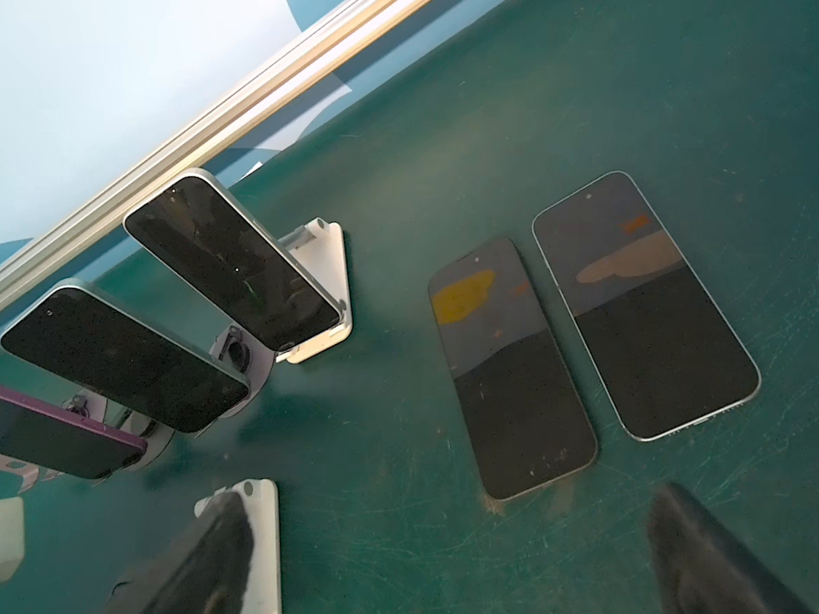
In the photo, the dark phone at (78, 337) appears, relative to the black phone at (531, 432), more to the left.
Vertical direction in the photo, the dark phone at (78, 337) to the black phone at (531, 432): down.
